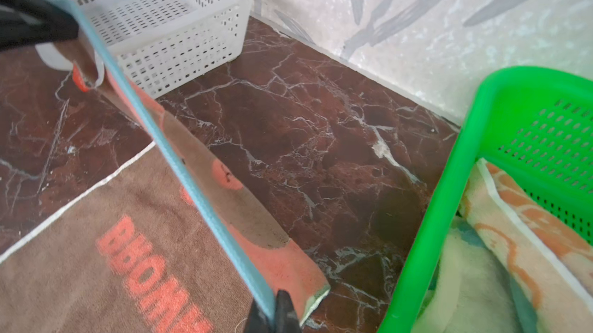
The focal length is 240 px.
The green basket seen at (540,126) lies ahead of the gripper tips, along the gripper axis, by 17.5 cm.
From the hand's current position, the green basket seen at (540,126) is to the right.
Looking through the wrist camera, the vertical separation between the gripper's forward line and the green basket seen at (540,126) is 1.0 cm up.
